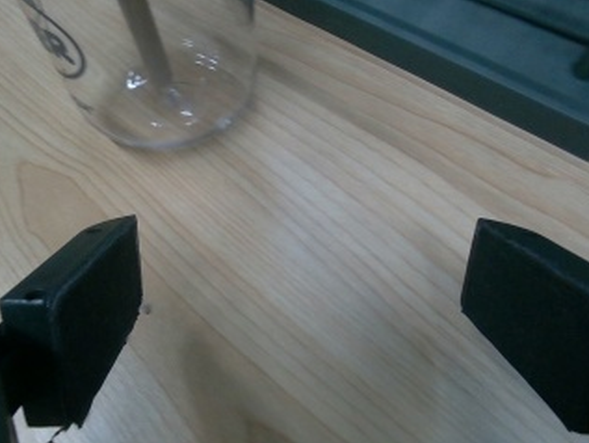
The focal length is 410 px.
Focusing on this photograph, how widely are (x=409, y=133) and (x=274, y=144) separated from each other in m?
0.052

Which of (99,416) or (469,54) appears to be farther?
(469,54)

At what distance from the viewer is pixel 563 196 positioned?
145 millimetres

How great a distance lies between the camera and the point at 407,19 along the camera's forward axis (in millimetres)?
173

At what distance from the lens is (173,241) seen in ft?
0.433

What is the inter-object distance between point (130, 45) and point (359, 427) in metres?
0.123

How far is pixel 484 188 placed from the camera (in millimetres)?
146

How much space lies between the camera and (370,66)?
0.180m

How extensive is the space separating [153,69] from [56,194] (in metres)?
0.061

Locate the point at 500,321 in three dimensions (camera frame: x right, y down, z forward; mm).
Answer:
(41, 20, 85)

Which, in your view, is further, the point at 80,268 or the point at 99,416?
the point at 99,416

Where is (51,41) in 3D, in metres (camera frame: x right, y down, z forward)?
(-0.070, -0.052, 0.111)

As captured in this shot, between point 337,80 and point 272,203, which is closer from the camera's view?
point 272,203

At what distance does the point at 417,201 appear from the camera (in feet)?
0.467

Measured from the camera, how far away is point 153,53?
0.381 ft

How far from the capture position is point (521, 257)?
0.079 metres

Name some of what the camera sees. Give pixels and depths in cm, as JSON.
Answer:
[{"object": "basket", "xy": [500, 64], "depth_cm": 15.8}, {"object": "jar", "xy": [155, 69], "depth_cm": 12.1}]
